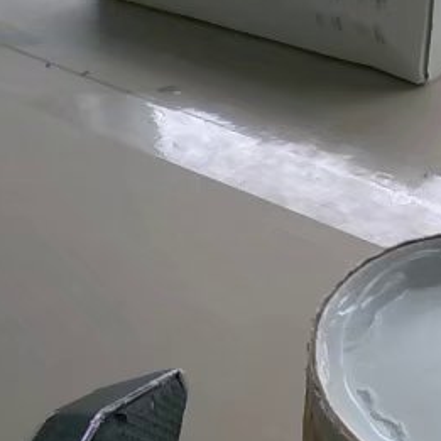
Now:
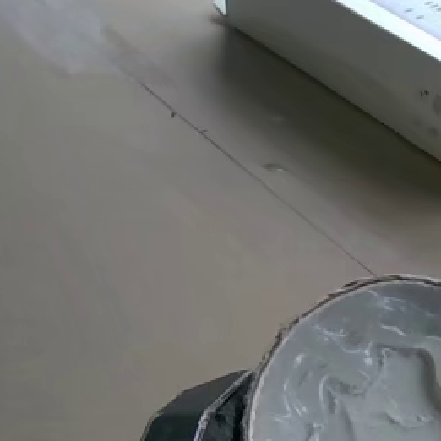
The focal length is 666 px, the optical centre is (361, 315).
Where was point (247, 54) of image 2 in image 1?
[126, 14]
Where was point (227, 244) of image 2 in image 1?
[126, 156]
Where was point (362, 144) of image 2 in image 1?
[264, 61]
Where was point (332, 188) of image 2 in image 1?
[238, 97]
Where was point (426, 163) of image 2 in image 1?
[337, 67]
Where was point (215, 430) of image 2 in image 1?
on the gripper
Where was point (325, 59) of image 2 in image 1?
out of view
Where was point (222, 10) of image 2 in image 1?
out of view
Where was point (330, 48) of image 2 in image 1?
out of view
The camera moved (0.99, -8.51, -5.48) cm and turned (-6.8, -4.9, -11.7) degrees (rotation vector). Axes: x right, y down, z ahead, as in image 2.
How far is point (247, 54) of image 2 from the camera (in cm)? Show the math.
Match in image 1: (126, 14)
Lens distortion: small
Without the rotation = (126, 14) rotated by (6.8, 4.9, 11.7) degrees = (251, -117)
Parallax in y = -117 - 54 = -171 px
Pixels from centre = -117 - 315 = -432 px
Depth = (focal length × move down - pixels from centre × move ahead) / parallax = (666 × (-8.51) - (-432) × (-5.48)) / (-171) = (-5667.66 - 2367.36) / (-171) = -8035.02 / (-171) = 47.0 cm
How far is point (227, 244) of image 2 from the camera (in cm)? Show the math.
Match in image 1: (126, 156)
Lens distortion: small
Without the rotation = (126, 156) rotated by (6.8, 4.9, 11.7) degrees = (225, 35)
Parallax in y = 35 - 244 = -209 px
Pixels from centre = 35 - 315 = -280 px
Depth = (focal length × move down - pixels from centre × move ahead) / parallax = (666 × (-8.51) - (-280) × (-5.48)) / (-209) = (-5667.66 - 1534.4) / (-209) = -7202.06 / (-209) = 34.5 cm
